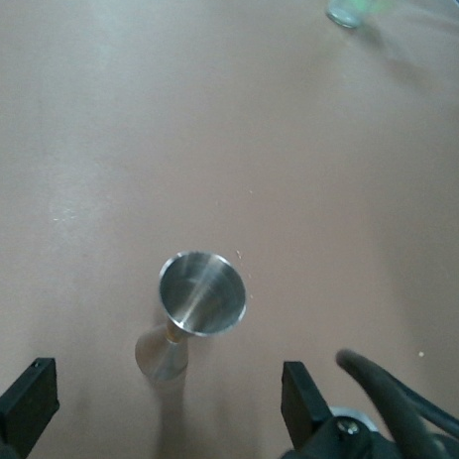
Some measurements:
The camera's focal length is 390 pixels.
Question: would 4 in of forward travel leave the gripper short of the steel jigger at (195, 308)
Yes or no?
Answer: No.

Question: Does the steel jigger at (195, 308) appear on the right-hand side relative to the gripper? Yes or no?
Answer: Yes.

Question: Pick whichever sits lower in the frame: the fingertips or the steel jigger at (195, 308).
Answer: The fingertips.

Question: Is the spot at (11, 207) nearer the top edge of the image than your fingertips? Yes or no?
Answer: Yes.

